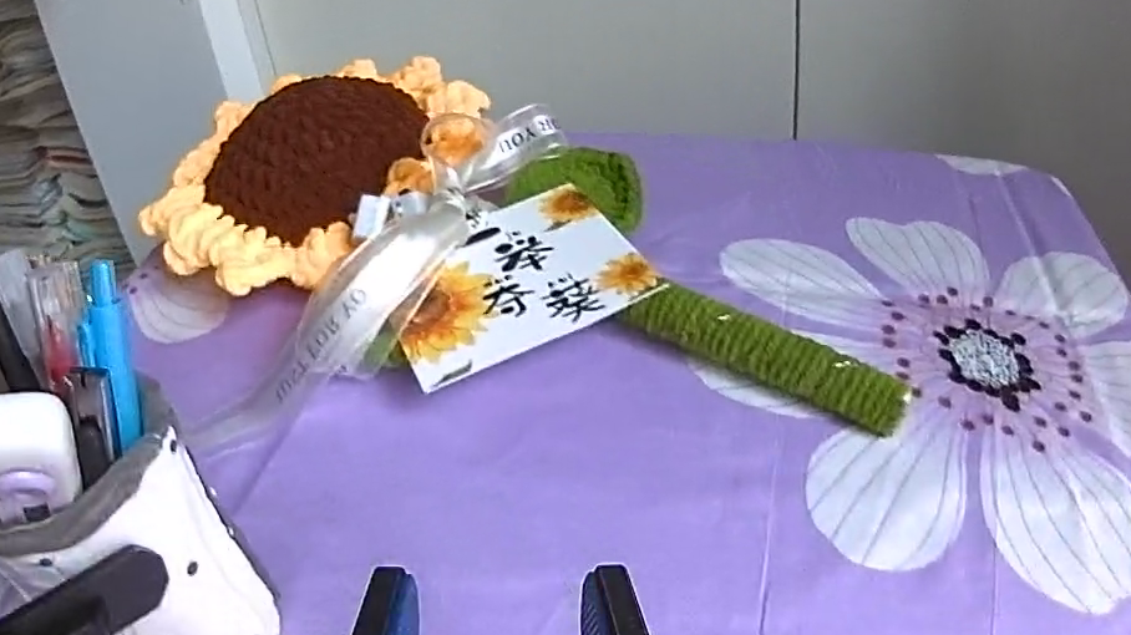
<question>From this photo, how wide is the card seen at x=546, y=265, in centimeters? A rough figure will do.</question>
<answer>10 cm, roughly.</answer>
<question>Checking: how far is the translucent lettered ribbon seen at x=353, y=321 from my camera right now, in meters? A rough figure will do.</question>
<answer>0.30 m from the camera.</answer>
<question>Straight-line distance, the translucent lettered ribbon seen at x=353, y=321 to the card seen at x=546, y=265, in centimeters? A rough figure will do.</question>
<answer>Straight line: 9 cm.</answer>
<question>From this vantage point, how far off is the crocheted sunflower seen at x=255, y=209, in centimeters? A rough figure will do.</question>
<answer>37 cm, roughly.</answer>
